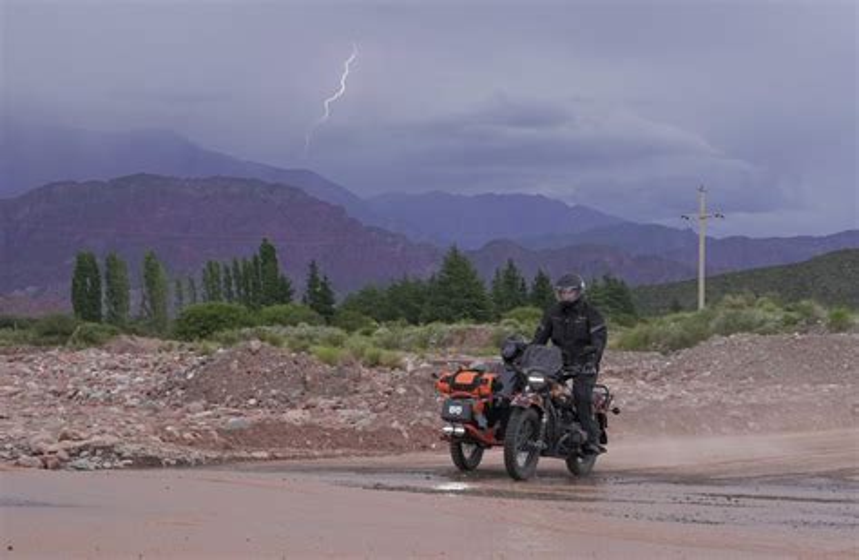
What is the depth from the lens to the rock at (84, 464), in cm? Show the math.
Opposite edges: (69, 463), (94, 463)
Physical size across the line of sight ≈ 29.0 cm
Size in pixels = 94 − 69 = 25 px
Focal length ≈ 1290 px
Depth = focal length × physical size / size in pixels = 1290 × 29.0 / 25 = 1496.4 cm
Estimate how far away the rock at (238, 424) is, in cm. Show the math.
Opposite edges: (223, 425), (250, 423)
Physical size across the line of sight ≈ 39.1 cm
Size in pixels = √((250 − 223)² + (425 − 423)²) = 27 px
Depth = focal length × physical size / size in pixels = 1290 × 39.1 / 27 = 1868.1 cm
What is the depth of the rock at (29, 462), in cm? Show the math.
Opposite edges: (15, 460), (41, 463)
Physical size across the line of sight ≈ 30.3 cm
Size in pixels = √((41 − 15)² + (463 − 460)²) = 26 px
Depth = focal length × physical size / size in pixels = 1290 × 30.3 / 26 = 1503.3 cm
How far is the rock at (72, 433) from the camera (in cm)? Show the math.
Opposite edges: (58, 434), (86, 434)
Physical size across the line of sight ≈ 35.1 cm
Size in pixels = 86 − 58 = 28 px
Depth = focal length × physical size / size in pixels = 1290 × 35.1 / 28 = 1617.1 cm
